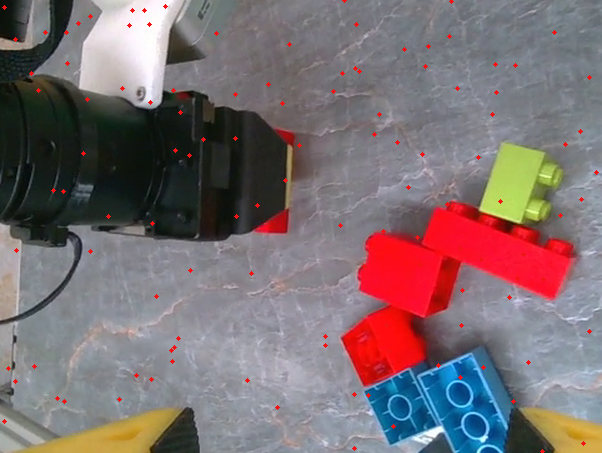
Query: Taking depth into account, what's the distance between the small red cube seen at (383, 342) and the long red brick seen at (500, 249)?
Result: Straight-line distance, the small red cube seen at (383, 342) to the long red brick seen at (500, 249): 0.073 metres.
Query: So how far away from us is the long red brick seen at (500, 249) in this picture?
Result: In camera coordinates, the long red brick seen at (500, 249) has a depth of 0.213 metres.
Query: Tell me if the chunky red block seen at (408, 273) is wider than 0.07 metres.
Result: No.
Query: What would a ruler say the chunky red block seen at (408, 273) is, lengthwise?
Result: Taking its longest dimension, the chunky red block seen at (408, 273) measures about 0.047 metres.
